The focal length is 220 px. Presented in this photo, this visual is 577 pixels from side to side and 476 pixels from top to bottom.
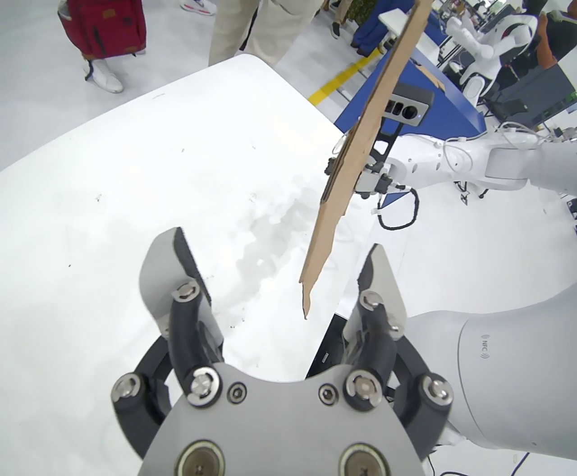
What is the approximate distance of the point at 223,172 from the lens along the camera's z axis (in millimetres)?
449

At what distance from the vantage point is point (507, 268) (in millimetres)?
2351

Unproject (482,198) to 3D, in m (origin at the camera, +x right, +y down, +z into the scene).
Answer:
(2.638, -0.593, 2.681)

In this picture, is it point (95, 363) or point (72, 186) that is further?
point (72, 186)

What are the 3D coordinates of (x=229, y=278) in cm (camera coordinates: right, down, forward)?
(-9.2, 6.2, 38.2)

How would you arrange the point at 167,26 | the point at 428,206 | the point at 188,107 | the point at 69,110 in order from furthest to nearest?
the point at 428,206 > the point at 167,26 > the point at 69,110 > the point at 188,107

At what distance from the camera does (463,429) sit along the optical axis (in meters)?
0.310

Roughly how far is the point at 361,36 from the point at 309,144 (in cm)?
307.9

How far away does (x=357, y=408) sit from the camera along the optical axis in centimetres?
5.5

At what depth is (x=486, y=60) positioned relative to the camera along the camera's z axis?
1487 millimetres

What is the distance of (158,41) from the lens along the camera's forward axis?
1.394 m

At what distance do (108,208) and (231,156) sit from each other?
253mm

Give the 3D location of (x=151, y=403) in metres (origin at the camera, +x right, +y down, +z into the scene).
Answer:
(-0.043, 0.053, 0.068)

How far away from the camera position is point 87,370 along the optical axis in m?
0.266

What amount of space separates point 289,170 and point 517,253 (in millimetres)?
3741

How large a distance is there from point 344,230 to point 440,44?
2.934m

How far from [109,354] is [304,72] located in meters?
2.485

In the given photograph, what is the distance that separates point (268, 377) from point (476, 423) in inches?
12.83

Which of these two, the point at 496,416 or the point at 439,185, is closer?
the point at 496,416

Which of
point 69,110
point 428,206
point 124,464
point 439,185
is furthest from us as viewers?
point 439,185

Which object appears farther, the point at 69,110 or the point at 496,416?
the point at 69,110

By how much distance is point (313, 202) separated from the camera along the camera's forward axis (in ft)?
1.716

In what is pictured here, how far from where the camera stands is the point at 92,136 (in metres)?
0.364
